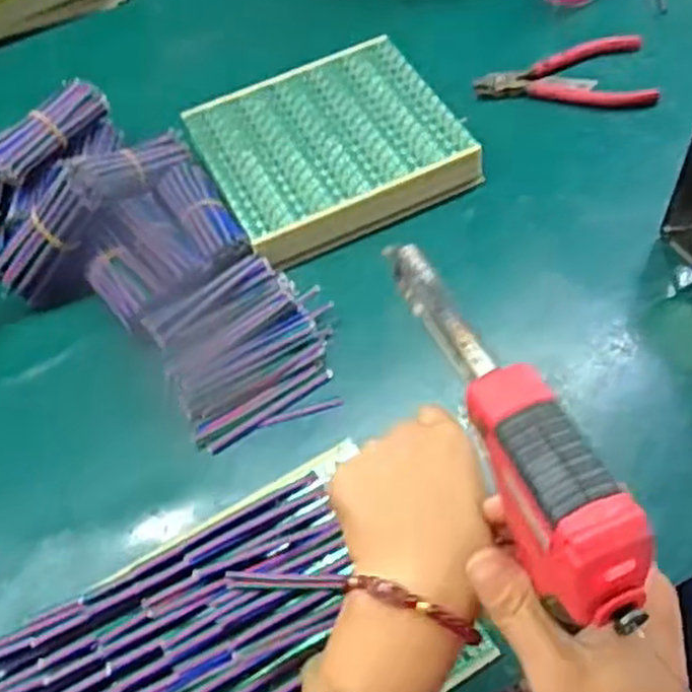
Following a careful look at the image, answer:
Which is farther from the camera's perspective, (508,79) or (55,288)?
(508,79)

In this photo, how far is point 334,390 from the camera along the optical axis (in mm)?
534

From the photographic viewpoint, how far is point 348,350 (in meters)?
0.545

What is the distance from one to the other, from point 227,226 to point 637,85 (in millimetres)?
377

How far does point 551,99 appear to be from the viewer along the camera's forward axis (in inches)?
26.54

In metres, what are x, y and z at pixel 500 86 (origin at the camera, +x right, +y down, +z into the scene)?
(0.134, -0.223, 0.673)

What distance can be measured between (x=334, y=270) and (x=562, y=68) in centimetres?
28.7

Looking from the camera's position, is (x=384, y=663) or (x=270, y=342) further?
(x=270, y=342)

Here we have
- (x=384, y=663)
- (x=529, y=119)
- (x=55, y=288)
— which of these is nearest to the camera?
(x=384, y=663)

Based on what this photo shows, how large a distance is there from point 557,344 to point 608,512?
0.310 m

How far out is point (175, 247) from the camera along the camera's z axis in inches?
22.86

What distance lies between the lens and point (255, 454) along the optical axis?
20.41 inches

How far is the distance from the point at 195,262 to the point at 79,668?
28.8 centimetres

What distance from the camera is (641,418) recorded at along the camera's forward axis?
492 millimetres

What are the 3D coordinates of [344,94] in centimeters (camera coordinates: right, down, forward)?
(-0.1, -20.8, 64.8)

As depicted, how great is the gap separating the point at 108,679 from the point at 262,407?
0.642ft

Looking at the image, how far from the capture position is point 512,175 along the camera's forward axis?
634 mm

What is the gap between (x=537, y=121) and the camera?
664 mm

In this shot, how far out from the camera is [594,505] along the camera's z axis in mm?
242

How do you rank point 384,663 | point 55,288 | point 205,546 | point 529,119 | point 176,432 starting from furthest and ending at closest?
1. point 529,119
2. point 55,288
3. point 176,432
4. point 205,546
5. point 384,663

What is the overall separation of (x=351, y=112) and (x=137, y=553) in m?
0.384

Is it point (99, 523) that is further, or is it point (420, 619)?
point (99, 523)

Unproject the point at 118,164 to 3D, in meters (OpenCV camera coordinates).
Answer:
(-0.177, -0.139, 0.602)
